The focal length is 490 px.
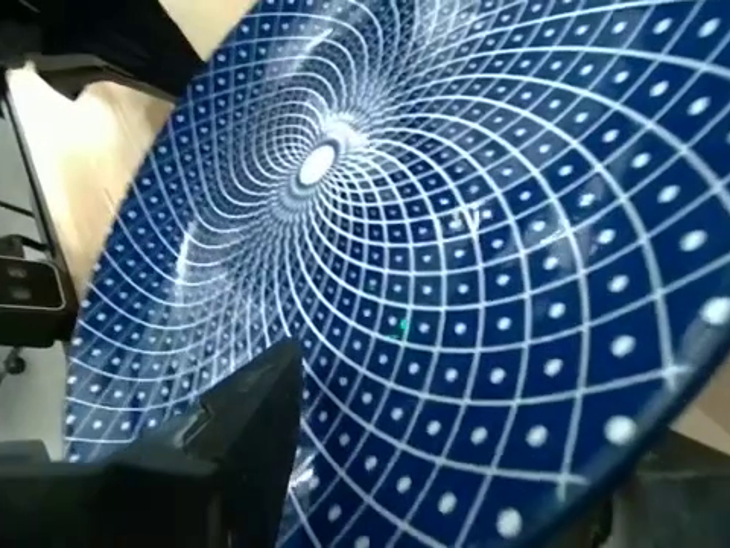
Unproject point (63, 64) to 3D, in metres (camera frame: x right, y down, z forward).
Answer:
(-0.128, -0.089, 0.202)

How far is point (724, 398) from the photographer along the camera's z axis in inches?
4.30

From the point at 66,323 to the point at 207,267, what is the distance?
14.7 cm

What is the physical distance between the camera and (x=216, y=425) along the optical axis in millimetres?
63

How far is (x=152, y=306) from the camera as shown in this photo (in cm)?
17.5

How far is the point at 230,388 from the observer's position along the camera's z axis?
7.5cm

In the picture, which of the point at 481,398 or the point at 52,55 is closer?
the point at 481,398

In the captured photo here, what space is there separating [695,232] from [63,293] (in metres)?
0.298

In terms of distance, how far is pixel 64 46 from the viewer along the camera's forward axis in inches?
7.63

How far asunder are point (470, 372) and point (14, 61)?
0.701 feet

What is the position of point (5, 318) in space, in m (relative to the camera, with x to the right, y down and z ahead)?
(-0.186, 0.023, 0.244)

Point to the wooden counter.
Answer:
[88, 139]

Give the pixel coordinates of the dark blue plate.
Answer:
(467,259)

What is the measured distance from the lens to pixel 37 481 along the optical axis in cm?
3.3

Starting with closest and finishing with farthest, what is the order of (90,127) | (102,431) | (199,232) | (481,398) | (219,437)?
1. (219,437)
2. (481,398)
3. (102,431)
4. (199,232)
5. (90,127)

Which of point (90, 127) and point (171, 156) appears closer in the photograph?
point (171, 156)

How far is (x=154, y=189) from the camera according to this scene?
0.194 meters

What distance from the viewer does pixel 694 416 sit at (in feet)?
0.366

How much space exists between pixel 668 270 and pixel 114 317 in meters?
0.177
